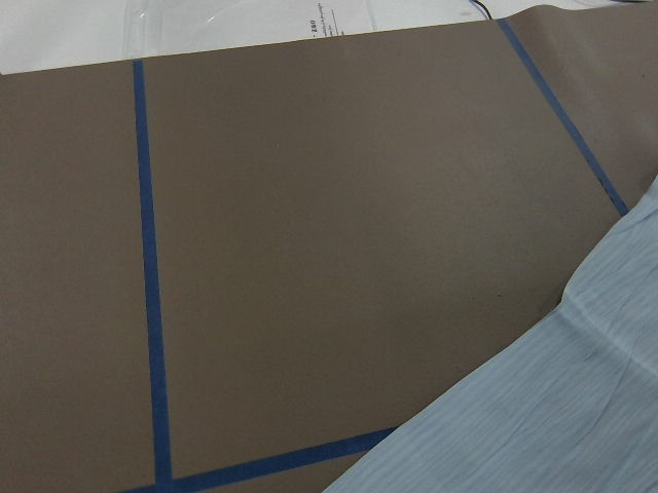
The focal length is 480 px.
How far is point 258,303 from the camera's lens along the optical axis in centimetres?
35.7

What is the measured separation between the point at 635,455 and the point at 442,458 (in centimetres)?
13.2

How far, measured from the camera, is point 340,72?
487 mm

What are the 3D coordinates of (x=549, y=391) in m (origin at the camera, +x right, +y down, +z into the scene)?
(0.155, 0.101, 0.336)

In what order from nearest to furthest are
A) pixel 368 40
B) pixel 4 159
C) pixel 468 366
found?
pixel 468 366
pixel 4 159
pixel 368 40

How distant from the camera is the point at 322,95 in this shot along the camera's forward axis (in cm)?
47.0

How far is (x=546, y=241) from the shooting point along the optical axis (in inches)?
15.76

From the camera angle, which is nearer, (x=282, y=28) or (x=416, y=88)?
(x=416, y=88)

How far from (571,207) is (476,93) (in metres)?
0.15

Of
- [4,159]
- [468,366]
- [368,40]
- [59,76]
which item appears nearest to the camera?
[468,366]

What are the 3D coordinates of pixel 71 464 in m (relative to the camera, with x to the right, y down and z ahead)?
(-0.161, 0.134, 0.296)

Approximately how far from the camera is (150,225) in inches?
15.17

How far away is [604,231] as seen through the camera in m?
0.41

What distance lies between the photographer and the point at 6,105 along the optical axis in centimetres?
43.8

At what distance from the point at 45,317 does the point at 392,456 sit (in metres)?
0.26

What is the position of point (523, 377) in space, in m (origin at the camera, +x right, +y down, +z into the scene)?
(0.138, 0.091, 0.341)

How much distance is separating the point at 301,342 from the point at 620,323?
0.803ft

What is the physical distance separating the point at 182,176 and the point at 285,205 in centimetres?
9.3

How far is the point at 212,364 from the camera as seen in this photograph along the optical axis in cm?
33.3

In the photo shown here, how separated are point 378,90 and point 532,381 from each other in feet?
0.99

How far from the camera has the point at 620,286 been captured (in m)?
0.38

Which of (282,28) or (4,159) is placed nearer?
(4,159)

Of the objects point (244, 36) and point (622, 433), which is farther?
point (244, 36)
